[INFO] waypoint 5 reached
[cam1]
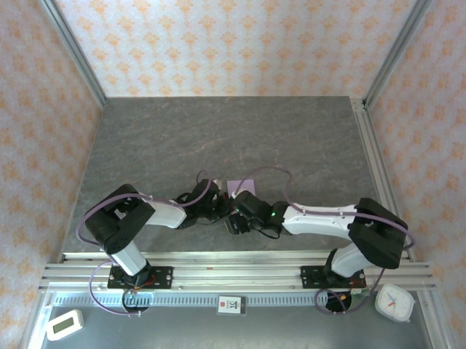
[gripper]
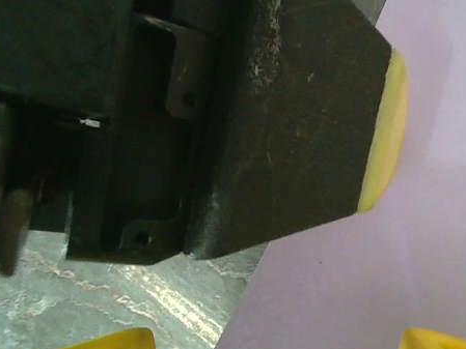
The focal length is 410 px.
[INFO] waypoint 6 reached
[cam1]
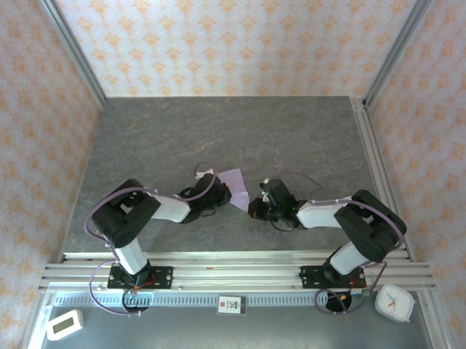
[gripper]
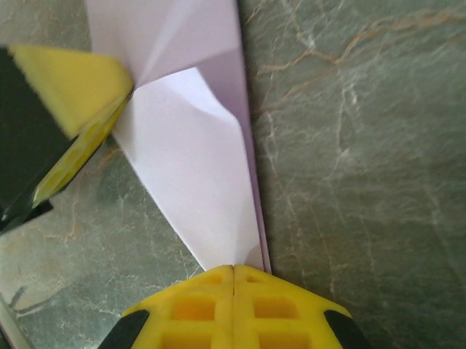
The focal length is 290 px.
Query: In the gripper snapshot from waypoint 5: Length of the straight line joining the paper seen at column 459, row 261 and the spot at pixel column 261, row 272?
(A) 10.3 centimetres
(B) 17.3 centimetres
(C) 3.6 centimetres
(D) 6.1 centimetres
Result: D
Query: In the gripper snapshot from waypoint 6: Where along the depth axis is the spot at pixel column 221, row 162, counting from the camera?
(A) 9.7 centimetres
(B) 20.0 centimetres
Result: A
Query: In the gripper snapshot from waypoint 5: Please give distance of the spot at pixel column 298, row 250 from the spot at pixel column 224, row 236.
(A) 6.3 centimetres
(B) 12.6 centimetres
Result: A
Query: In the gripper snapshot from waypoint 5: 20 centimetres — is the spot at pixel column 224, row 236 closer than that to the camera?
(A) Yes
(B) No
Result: A
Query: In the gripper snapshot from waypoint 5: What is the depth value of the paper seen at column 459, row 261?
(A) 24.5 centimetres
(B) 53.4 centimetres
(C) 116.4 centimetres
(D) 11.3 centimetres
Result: D
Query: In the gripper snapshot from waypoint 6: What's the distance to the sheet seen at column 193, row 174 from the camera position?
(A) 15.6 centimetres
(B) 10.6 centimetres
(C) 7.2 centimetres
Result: B
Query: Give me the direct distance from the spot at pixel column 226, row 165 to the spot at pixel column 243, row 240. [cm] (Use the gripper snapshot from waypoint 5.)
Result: 1.4 centimetres
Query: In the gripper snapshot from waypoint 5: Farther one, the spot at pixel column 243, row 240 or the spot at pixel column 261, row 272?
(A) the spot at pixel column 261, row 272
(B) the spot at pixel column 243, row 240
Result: A
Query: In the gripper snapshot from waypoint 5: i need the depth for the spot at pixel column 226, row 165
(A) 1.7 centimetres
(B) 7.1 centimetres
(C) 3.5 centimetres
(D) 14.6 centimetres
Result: B
